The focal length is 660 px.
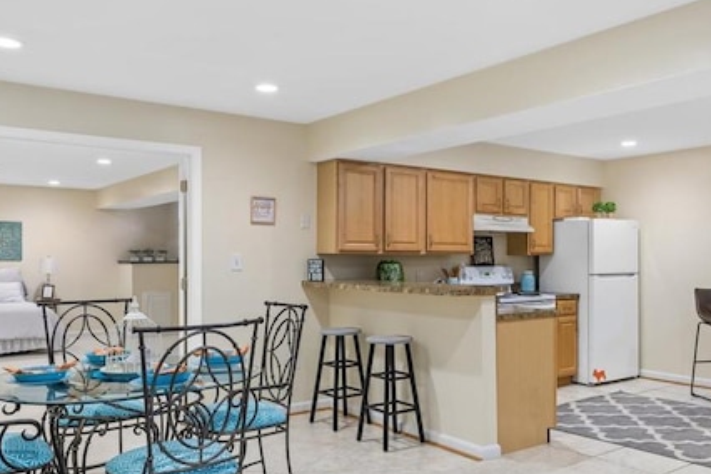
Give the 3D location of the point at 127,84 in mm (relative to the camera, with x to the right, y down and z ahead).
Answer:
(-1425, -958, 4341)

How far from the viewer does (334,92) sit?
4.49 meters

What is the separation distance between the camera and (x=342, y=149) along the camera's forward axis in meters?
5.12

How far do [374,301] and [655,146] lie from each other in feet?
10.8

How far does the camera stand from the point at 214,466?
260 cm

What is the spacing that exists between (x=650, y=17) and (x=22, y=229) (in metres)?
10.1

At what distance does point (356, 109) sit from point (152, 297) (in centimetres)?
626

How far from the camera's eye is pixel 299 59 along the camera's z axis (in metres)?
3.78

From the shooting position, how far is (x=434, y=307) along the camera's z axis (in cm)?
438

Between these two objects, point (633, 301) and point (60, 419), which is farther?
point (633, 301)

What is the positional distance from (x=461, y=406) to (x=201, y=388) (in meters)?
1.95

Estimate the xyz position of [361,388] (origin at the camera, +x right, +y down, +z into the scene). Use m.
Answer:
(0.05, 1.13, 4.91)

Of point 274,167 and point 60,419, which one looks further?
point 274,167

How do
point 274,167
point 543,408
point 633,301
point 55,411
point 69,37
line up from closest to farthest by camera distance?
point 55,411
point 69,37
point 543,408
point 274,167
point 633,301

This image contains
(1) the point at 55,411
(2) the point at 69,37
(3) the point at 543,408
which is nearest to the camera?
(1) the point at 55,411

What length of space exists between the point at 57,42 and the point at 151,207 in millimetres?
8352

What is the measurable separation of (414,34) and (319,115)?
77.0 inches

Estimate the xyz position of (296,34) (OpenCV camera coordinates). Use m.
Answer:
(-0.29, -1.01, 3.38)

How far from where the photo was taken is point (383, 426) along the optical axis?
4620 mm

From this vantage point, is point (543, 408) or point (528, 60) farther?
point (543, 408)

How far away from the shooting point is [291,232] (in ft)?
17.8

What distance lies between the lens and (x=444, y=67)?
12.8 ft

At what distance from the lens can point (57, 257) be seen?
10886 millimetres
